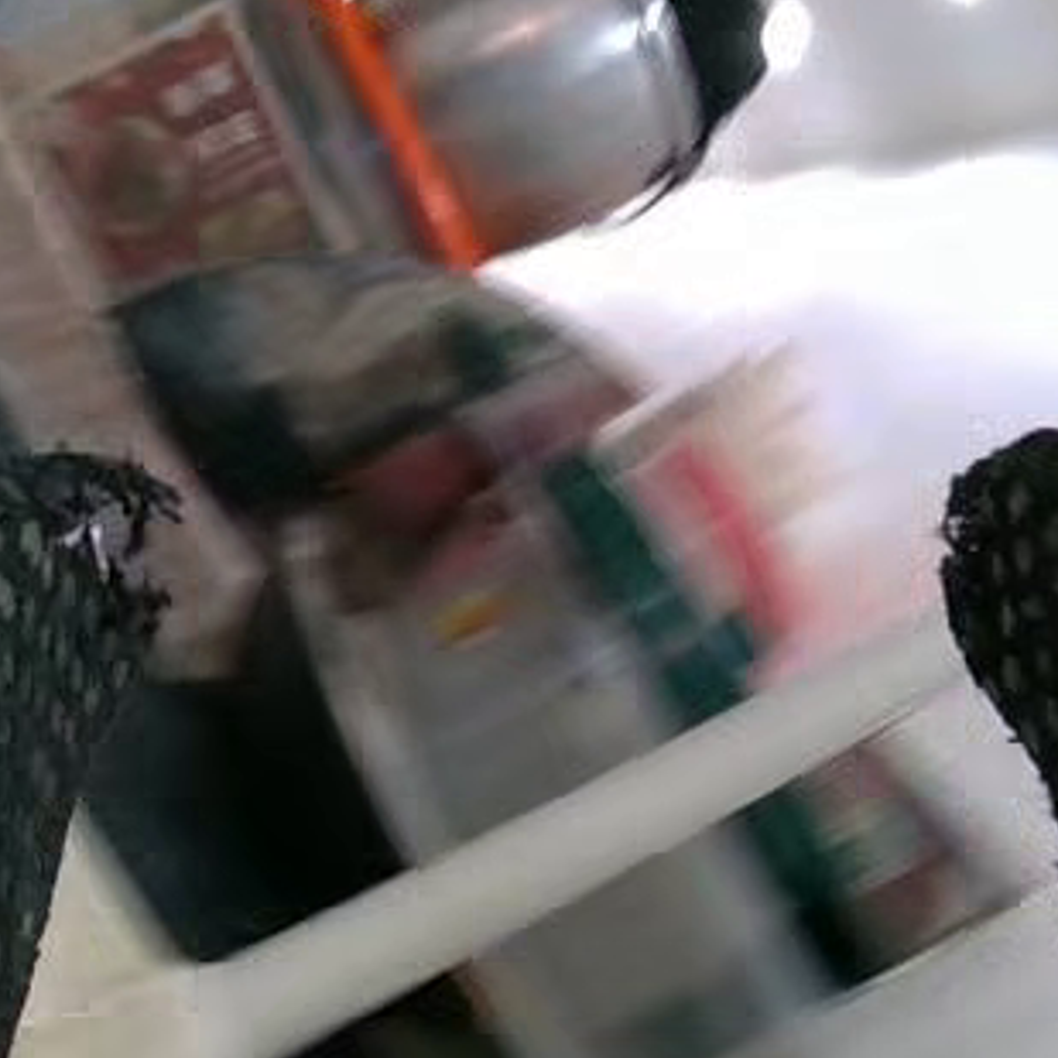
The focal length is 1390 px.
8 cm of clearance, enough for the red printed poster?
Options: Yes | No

No

